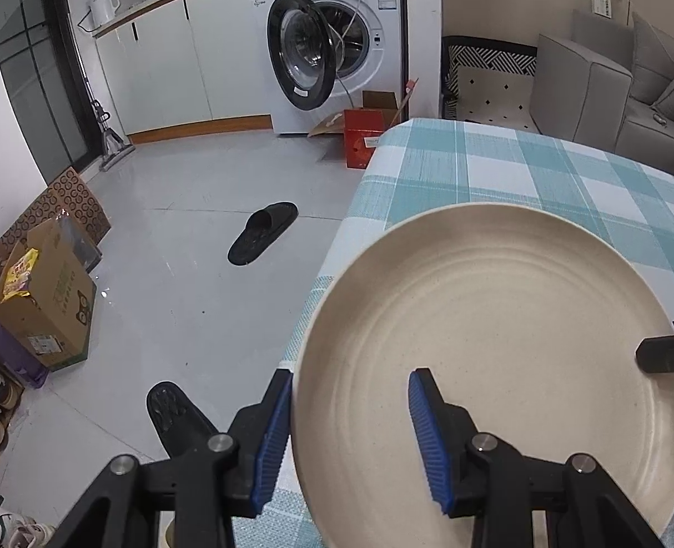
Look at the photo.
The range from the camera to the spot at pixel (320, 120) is 138.9 cm.
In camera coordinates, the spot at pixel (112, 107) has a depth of 167.8 cm.
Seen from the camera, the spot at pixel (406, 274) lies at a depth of 16.3 cm.
